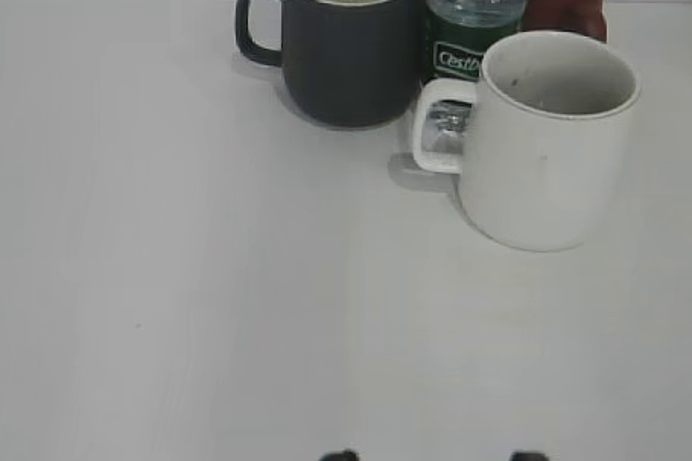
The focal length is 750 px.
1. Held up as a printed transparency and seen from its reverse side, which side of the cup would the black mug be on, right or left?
Right.
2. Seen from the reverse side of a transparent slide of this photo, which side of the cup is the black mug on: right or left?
Right.
